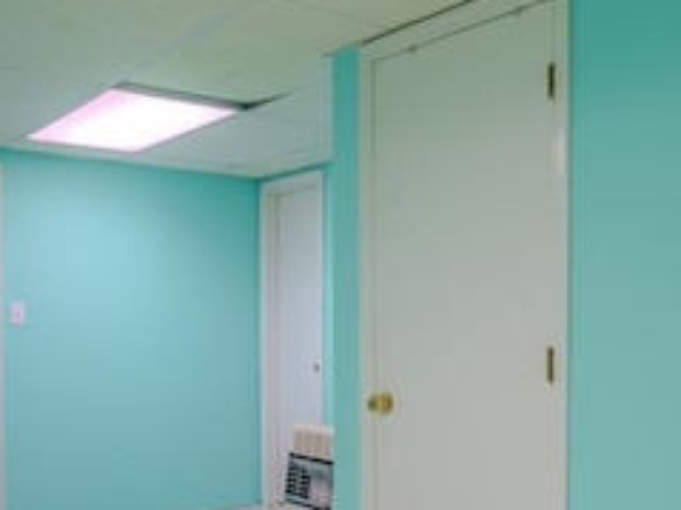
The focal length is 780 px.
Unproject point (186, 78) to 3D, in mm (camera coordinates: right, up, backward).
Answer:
(-615, 725, -3504)

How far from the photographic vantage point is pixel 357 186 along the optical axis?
10.1ft

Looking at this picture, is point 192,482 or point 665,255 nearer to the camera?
point 665,255

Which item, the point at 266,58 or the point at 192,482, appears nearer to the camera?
the point at 266,58

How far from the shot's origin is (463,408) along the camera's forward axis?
254 cm

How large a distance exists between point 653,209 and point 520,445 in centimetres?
83

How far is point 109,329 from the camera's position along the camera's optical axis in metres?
5.19

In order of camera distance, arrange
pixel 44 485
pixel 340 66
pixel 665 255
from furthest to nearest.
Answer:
pixel 44 485 > pixel 340 66 > pixel 665 255

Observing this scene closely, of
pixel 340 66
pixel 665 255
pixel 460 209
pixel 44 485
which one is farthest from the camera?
pixel 44 485

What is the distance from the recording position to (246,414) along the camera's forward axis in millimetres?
5652

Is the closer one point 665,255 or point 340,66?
point 665,255

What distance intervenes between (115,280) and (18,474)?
128cm

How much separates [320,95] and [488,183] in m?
1.40

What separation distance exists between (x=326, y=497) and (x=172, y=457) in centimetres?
124

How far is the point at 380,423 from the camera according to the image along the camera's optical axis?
2.89 meters

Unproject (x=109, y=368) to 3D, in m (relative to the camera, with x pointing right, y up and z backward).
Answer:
(-1.42, -0.75, -5.17)

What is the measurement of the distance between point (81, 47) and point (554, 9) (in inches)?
69.3

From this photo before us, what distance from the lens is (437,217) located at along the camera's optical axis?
8.78 feet

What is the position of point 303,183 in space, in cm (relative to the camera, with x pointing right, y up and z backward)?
(-21, 46, -541)

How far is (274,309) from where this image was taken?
5.69 m

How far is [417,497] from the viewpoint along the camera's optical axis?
2704 mm

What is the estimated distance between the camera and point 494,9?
249 centimetres

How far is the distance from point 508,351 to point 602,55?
3.01 ft
